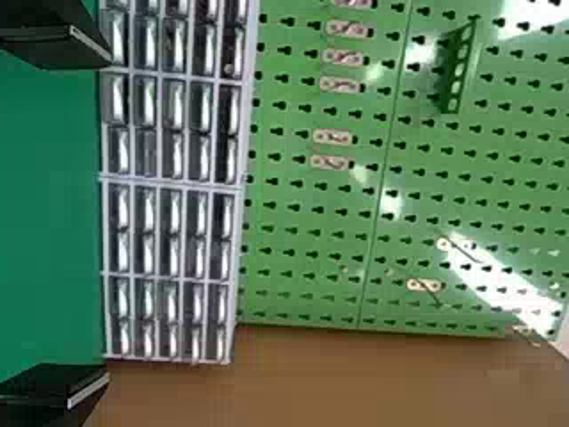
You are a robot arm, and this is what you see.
Which object has the greater depth, point (72, 246) or point (173, 333)?
point (173, 333)
Which object has the greater depth, point (144, 72) or point (491, 394)?
point (491, 394)
Which object has the greater depth, point (294, 385) or point (365, 281)?
point (365, 281)
